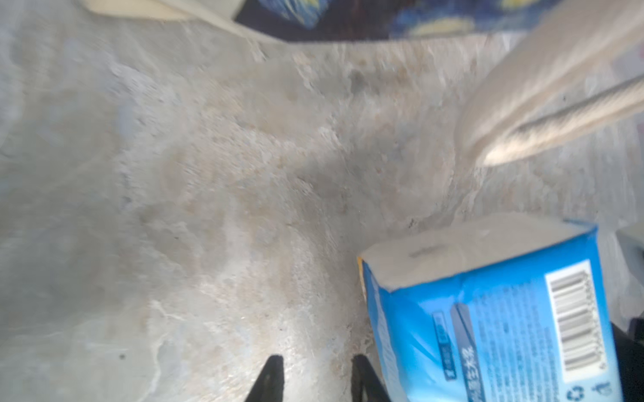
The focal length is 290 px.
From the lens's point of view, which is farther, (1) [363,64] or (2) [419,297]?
(1) [363,64]

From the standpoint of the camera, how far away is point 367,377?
0.08m

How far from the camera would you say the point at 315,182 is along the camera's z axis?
20.4cm

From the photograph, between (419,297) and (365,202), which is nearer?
(419,297)

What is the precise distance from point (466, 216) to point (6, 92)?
0.32 metres

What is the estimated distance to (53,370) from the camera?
0.443 ft

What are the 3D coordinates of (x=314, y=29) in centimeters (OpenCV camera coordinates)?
(-0.3, -7.5, 13.6)

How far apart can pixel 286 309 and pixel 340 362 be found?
0.180ft

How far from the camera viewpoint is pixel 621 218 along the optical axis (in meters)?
0.41

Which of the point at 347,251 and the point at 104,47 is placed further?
the point at 347,251

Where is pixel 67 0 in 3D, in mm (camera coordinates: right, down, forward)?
(-133, -98, 149)

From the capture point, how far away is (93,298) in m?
0.14

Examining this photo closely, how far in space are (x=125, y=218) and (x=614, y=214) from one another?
572 millimetres

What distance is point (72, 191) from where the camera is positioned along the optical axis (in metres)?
0.14

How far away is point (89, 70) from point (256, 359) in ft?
0.58

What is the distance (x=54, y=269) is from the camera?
0.14 metres

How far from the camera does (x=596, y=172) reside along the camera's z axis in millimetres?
390
